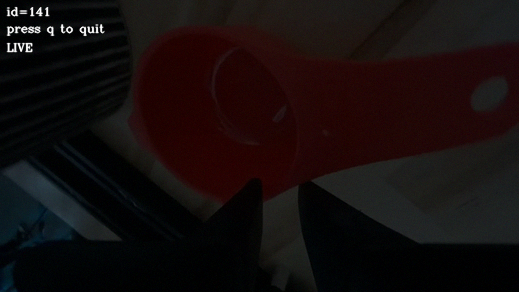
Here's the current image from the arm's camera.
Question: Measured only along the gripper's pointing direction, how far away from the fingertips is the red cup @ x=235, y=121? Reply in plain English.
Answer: The remaining forward travel before the fingers are even with the red cup @ x=235, y=121 is 0.046 metres.

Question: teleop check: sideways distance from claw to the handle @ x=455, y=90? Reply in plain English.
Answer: The left-right offset of the handle @ x=455, y=90 with respect to the end effector is 0.064 metres to the right.

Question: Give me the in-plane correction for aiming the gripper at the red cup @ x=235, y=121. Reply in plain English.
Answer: The planar move that aligns the end effector with the red cup @ x=235, y=121 is 0.025 metres to the left and 0.019 metres up.

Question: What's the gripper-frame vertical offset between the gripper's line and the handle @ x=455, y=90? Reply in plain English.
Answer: The TCP, moving up or down in the tool frame to center on the handle @ x=455, y=90, needs to go 0.042 metres up.

